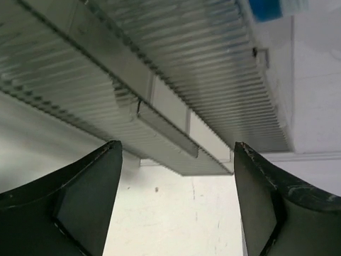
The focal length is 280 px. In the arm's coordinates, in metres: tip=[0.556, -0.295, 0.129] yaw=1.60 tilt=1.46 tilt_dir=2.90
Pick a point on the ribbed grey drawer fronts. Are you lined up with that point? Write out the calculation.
Ribbed grey drawer fronts: pixel (177, 49)
Where the gripper would land, going straight down: (32, 164)
Error right in the image ~ -0.045 m (as if seen from straight overhead; perspective puts the point's pixel right of the landing spot)
Error up in the image ~ 0.027 m
Image right, in the arm's axes = (cos(yaw), sin(yaw)) = (cos(1.60), sin(1.60)) = (-0.029, 1.000)
Image up, in the arm's axes = (-sin(yaw), cos(yaw)) = (-1.000, -0.029)
Move = error right * image right + error up * image up = -0.045 * (-0.029, 1.000) + 0.027 * (-1.000, -0.029) = (-0.026, -0.046) m
Goal = tip + move = (0.556, -0.295) + (-0.026, -0.046) = (0.530, -0.341) m
Length of the move = sqrt((-0.026)**2 + (-0.046)**2) = 0.053 m
Lined up (within 0.02 m)? 0.053 >= 0.02, so no
